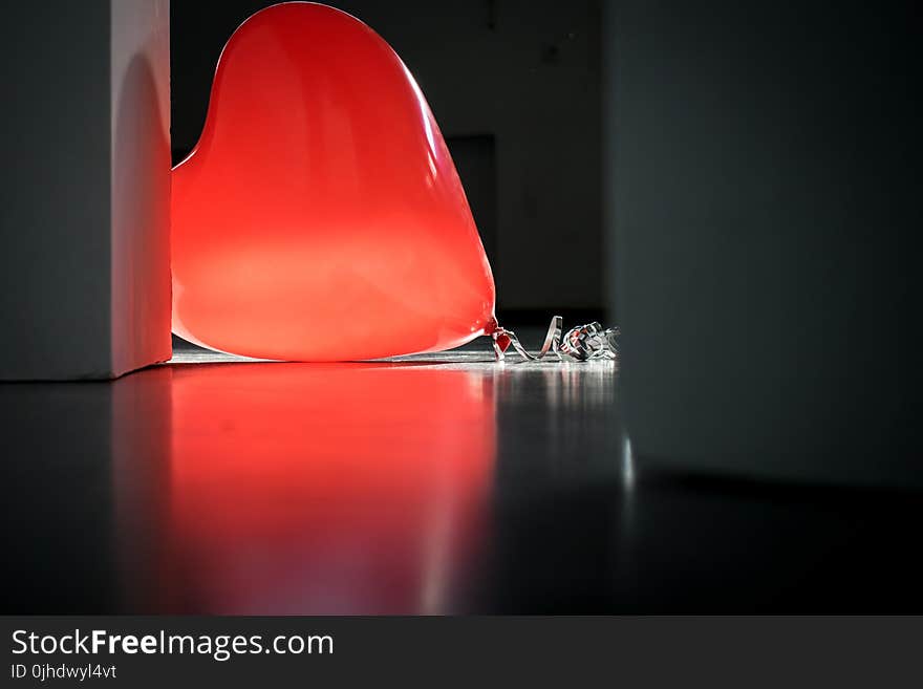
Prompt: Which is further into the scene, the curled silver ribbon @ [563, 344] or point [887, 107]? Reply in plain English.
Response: Ranking the curled silver ribbon @ [563, 344] and point [887, 107] by depth, the farther comes out as the curled silver ribbon @ [563, 344].

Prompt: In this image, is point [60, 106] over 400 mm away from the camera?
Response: Yes.

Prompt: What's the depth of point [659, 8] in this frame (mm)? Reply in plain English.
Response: The distance from the camera to point [659, 8] is 581 mm.

